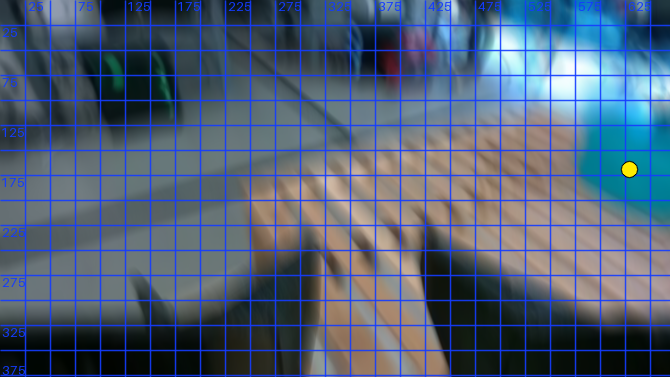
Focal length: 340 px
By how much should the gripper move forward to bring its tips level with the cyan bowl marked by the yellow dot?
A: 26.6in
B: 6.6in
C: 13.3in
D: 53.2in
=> B
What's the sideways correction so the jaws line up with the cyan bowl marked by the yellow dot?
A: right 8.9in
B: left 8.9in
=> A
